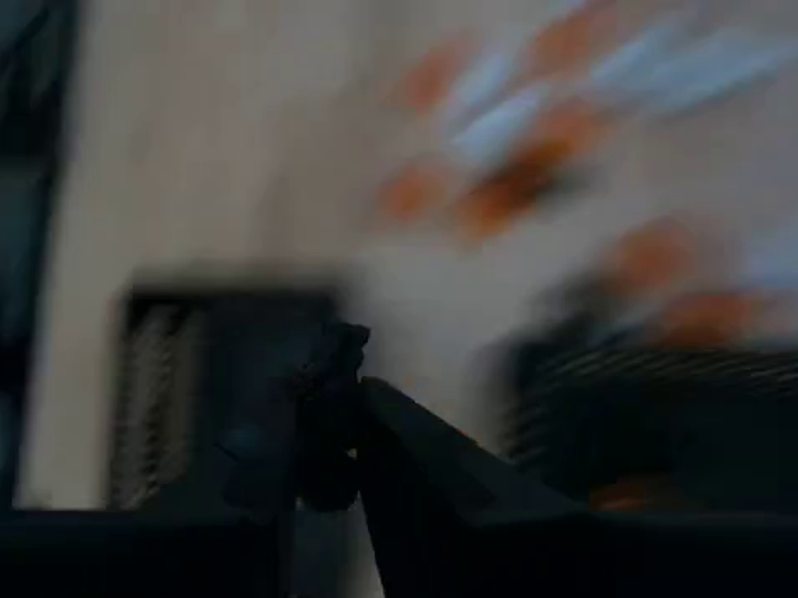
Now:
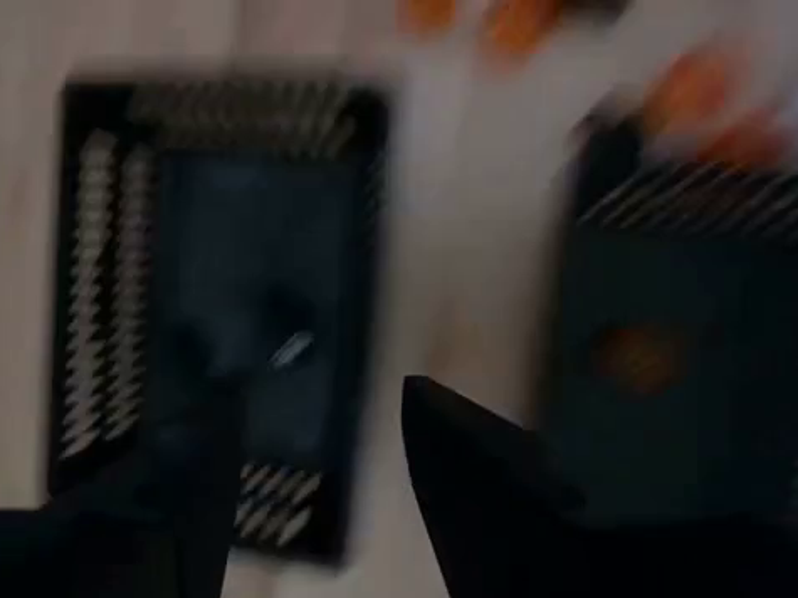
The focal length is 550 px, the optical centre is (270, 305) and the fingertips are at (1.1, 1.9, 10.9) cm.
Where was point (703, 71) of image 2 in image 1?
[653, 250]
